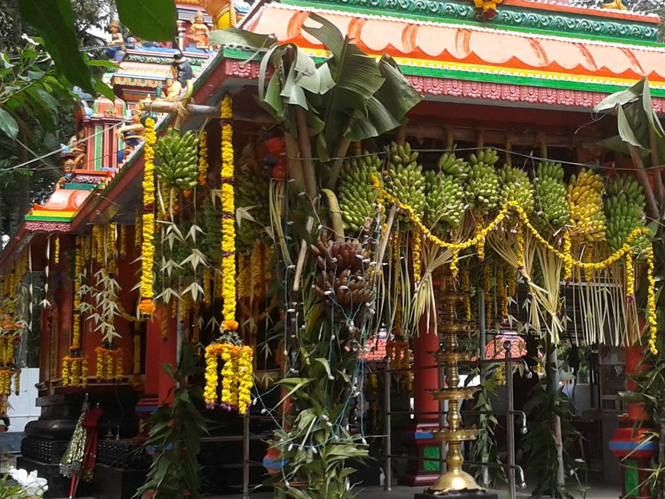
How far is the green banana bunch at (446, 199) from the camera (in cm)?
576.6
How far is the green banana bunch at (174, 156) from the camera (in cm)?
564.8
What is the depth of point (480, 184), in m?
5.91
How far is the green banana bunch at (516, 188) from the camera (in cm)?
602.0
